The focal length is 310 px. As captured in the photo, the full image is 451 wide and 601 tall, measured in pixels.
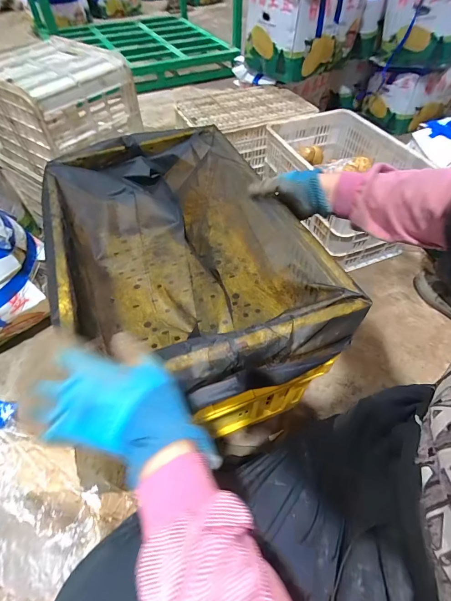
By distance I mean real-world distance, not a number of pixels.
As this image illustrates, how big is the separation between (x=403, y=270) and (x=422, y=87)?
3.648 ft

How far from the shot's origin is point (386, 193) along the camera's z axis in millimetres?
425

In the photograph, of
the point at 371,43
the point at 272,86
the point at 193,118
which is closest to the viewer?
the point at 193,118

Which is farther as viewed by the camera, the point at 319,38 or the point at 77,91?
the point at 319,38

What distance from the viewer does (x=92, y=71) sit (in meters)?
0.78

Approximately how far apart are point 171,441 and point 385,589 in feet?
0.69

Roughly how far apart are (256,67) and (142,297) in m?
1.30

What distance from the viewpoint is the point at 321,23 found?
1.25 meters

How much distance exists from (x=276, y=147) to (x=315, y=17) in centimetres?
58.8

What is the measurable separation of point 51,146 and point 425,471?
96.0cm

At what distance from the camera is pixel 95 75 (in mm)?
776

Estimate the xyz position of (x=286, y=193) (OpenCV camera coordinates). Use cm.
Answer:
(10.4, -18.2, 52.5)

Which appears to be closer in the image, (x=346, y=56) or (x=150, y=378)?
(x=150, y=378)

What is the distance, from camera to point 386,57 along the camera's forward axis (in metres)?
1.47

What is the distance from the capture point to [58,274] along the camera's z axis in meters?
0.46

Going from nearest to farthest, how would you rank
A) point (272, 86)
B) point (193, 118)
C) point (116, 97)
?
point (116, 97) < point (193, 118) < point (272, 86)

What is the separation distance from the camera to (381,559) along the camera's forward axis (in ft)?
0.85

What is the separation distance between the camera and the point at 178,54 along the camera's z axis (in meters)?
2.21

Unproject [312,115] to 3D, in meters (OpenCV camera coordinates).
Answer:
(0.331, -0.706, 1.175)

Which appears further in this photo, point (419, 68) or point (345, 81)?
point (345, 81)

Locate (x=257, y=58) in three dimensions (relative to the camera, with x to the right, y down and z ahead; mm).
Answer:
(143, -1078, 1372)

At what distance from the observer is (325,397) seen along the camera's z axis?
815 millimetres

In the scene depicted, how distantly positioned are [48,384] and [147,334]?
1.243ft
